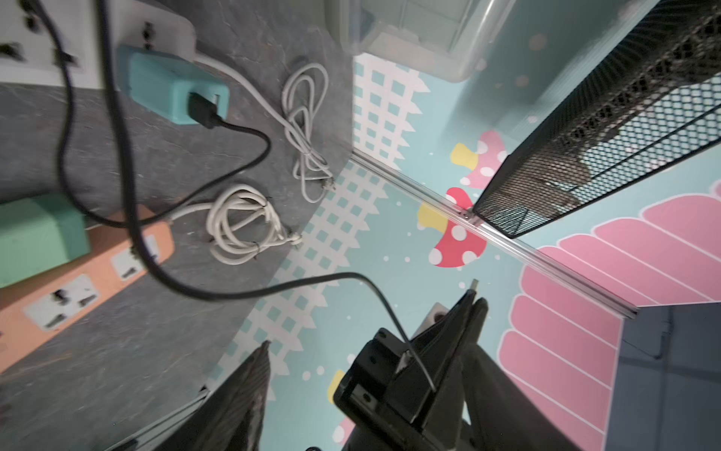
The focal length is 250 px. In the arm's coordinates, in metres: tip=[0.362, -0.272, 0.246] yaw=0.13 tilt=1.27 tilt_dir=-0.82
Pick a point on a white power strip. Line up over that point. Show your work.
White power strip: at (136, 17)
Where the gripper would land: left of the image
Offset right in the image ≈ 0.086 m
Offset up in the image ≈ -0.015 m
Image right, in the arm's axes = (cos(yaw), sin(yaw)) = (cos(0.13), sin(0.13)) = (0.992, 0.130)
Image up, in the arm's axes = (-sin(yaw), cos(yaw)) = (-0.130, 0.992)
Move = offset right × image right + offset up × image up = 0.086 × (0.992, 0.130) + (-0.015) × (-0.130, 0.992) = (0.087, -0.004) m
Goal = tip + move = (0.362, -0.272) + (0.087, -0.004) = (0.449, -0.276) m
Length of the move = √(0.087² + (-0.004)²) = 0.087 m
Lined up already (within 0.02 m)? 0.087 ≥ 0.02, so no
